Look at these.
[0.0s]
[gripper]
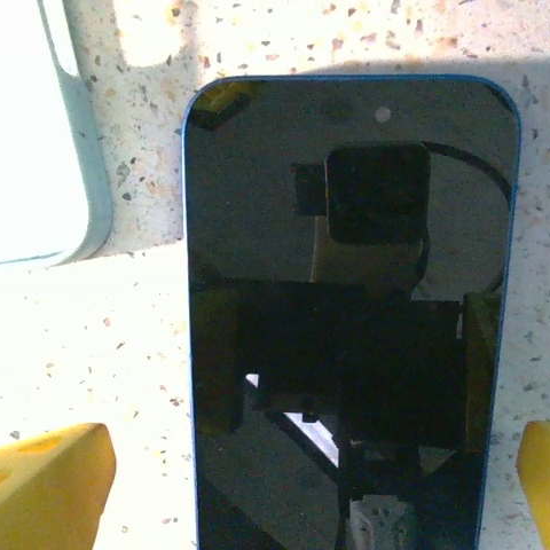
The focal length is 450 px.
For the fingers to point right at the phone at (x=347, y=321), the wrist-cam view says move up.
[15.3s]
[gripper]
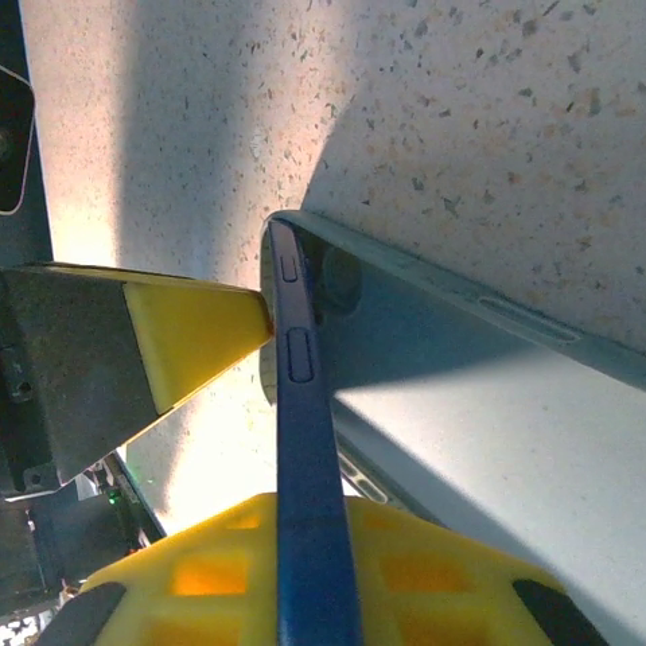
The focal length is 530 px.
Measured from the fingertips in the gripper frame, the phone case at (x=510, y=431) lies 4.2 centimetres to the right, 0.1 centimetres up and 2.5 centimetres forward.
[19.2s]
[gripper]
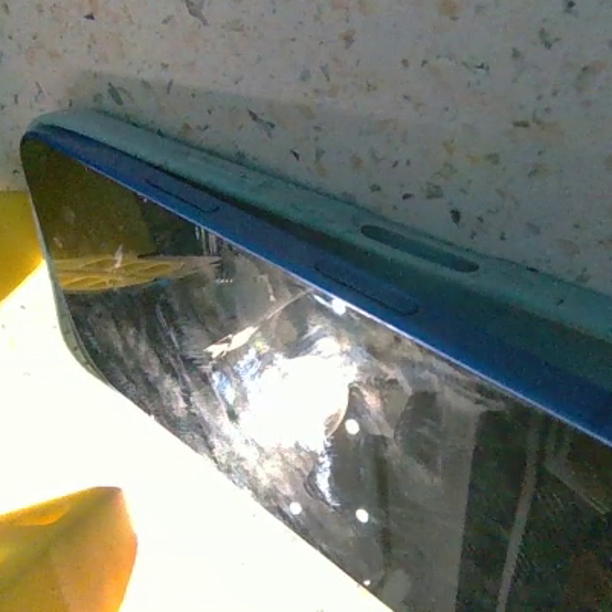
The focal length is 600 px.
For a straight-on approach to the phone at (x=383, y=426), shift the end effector 0.1 centimetres to the right and 1.2 centimetres up.
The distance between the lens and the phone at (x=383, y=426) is 9.3 centimetres.
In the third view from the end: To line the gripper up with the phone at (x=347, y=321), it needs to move 0.8 centimetres to the right.
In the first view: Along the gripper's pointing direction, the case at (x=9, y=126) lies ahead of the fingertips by 4.5 centimetres.
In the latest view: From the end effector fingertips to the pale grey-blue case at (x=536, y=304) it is 4.1 centimetres.
